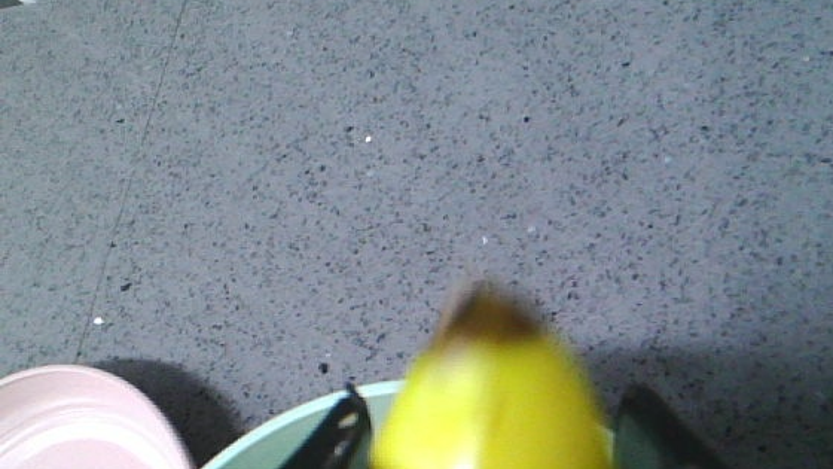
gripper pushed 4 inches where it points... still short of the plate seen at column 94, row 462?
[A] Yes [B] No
A
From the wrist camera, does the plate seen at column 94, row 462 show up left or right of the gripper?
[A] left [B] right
A
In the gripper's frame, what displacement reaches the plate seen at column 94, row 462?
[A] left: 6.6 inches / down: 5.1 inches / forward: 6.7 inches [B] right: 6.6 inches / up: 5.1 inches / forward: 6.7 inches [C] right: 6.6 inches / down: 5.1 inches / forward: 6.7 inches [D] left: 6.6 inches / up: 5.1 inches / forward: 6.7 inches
A
